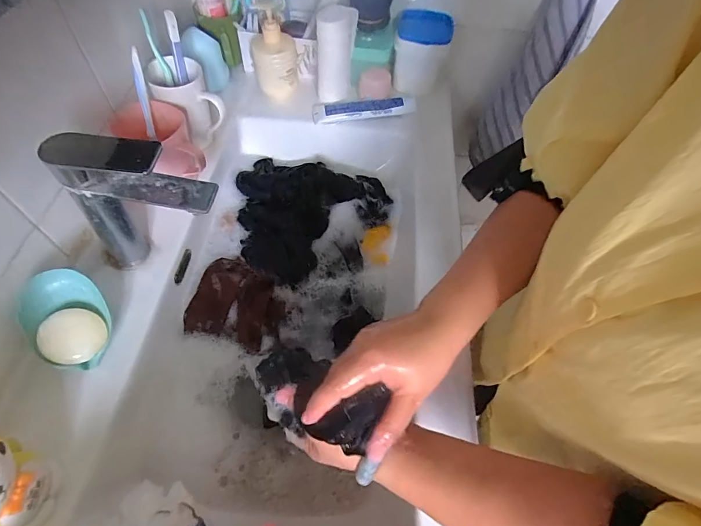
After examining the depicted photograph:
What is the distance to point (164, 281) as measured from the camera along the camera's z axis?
0.505m

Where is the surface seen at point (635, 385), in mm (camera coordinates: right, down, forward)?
(138, 60, 187)

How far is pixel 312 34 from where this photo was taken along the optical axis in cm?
67.3

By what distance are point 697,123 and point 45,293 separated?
0.536m

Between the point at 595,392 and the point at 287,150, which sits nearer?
the point at 595,392

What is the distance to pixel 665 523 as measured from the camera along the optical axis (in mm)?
199

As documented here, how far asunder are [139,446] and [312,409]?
0.238 metres

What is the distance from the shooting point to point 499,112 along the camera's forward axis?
760 millimetres

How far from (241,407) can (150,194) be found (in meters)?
0.281

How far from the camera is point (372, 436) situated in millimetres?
297

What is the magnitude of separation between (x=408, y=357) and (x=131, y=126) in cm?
47.3

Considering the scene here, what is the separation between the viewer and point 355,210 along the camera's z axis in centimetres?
58.2

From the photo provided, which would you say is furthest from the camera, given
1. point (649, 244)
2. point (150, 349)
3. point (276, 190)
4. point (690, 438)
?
point (276, 190)

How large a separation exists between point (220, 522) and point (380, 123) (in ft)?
2.042

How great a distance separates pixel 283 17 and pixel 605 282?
0.736 m

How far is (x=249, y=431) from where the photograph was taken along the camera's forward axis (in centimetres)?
45.7

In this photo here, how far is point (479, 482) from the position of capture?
278 millimetres

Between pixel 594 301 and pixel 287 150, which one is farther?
pixel 287 150

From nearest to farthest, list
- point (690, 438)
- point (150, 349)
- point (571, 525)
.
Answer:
point (690, 438) → point (571, 525) → point (150, 349)

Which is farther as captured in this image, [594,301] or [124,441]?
[124,441]

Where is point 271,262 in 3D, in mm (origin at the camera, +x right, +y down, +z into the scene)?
(-120, 0, 556)

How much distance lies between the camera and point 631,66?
0.776 ft

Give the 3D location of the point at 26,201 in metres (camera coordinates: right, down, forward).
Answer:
(-0.464, -0.087, 0.517)
